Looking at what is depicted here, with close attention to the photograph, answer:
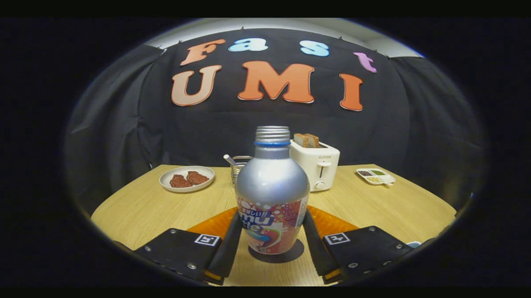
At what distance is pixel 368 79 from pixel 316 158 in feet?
2.21

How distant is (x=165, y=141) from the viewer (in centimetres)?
67.9

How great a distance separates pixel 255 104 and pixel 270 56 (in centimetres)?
29.5

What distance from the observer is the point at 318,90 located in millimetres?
595

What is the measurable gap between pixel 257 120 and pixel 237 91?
18.4 cm

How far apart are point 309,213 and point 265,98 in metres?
0.60

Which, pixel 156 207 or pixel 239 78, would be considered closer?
pixel 156 207

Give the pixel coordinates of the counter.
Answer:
(136,209)

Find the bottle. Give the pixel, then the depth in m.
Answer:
(271,191), 0.090 m

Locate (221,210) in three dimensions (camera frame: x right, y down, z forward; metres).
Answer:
(-0.104, 0.165, 0.298)

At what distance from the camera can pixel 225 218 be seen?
0.348ft

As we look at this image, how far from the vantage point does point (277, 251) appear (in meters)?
0.11

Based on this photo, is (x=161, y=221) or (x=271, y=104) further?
(x=271, y=104)

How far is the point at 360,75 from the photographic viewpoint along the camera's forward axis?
21.79 inches

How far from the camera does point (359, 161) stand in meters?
0.68

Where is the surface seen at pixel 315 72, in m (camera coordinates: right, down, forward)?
(0.233, -0.425, 0.571)

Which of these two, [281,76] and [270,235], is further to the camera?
[281,76]

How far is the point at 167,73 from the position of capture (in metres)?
0.56

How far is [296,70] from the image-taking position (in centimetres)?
57.3
